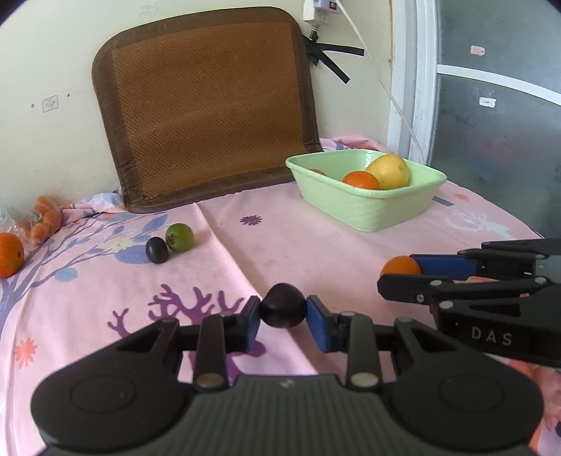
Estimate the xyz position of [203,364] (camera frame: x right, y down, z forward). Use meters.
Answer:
(-0.023, 0.034, 0.065)

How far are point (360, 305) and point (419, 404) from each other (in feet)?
0.460

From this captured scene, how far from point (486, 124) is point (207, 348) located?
0.603 metres

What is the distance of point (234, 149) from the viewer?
44.9cm

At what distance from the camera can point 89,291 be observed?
0.191 metres

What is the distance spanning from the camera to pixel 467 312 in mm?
94

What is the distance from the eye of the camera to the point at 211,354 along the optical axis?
7.1 cm

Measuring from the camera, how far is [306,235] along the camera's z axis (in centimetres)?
26.6

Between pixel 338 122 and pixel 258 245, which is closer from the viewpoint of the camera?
pixel 258 245

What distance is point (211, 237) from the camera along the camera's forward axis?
26.4 centimetres

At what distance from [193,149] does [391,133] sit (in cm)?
49.8

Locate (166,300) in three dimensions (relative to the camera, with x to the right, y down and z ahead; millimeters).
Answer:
(-95, 47, 188)

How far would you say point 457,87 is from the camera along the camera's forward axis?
409mm

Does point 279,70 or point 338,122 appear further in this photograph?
point 338,122

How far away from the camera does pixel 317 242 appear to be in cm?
25.6

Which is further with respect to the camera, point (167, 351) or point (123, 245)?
point (123, 245)

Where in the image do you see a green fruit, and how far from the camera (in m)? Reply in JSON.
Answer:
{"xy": [180, 237], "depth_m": 0.235}

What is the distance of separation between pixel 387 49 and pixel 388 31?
5.5 centimetres

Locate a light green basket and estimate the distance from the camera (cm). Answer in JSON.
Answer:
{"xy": [368, 207], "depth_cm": 24.5}

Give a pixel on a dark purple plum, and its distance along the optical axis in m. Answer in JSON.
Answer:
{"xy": [282, 310], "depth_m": 0.144}
